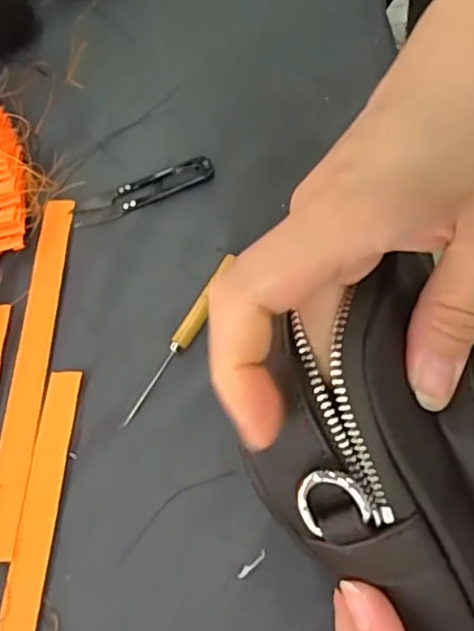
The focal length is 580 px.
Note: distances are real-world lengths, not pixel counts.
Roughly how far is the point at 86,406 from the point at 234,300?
0.714 ft

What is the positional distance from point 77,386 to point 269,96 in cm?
25.2

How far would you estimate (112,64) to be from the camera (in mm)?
449

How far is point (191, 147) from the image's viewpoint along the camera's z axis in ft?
1.33

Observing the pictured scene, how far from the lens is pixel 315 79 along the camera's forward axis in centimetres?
42.9

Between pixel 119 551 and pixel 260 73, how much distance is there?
0.34 metres

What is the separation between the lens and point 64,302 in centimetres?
37.7

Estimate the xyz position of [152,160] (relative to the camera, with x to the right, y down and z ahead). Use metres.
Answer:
(-0.059, -0.111, 0.404)

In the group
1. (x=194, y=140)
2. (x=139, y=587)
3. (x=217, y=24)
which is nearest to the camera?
(x=139, y=587)

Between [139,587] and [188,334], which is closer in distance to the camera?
[139,587]

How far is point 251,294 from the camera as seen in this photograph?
0.16 metres

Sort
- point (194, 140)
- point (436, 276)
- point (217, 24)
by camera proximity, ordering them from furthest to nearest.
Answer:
point (217, 24)
point (194, 140)
point (436, 276)

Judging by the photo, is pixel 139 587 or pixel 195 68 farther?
pixel 195 68

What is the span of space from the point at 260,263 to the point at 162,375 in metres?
0.21

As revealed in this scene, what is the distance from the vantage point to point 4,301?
37.8 cm

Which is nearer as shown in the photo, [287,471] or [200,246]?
[287,471]

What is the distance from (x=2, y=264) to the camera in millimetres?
389

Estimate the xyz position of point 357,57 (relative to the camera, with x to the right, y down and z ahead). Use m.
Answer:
(0.090, -0.194, 0.418)

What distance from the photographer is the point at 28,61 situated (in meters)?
0.45

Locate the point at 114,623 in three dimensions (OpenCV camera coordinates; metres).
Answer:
(-0.062, 0.157, 0.315)

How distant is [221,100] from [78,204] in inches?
5.24

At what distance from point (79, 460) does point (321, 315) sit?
215 mm

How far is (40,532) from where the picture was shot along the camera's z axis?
0.33 m
